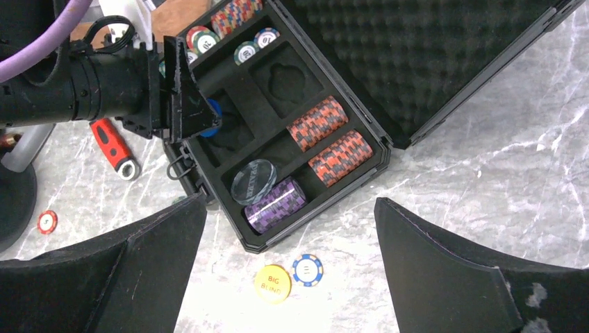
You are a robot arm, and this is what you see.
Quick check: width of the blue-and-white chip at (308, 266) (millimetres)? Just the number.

40

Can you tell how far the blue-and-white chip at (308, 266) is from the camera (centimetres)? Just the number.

39.2

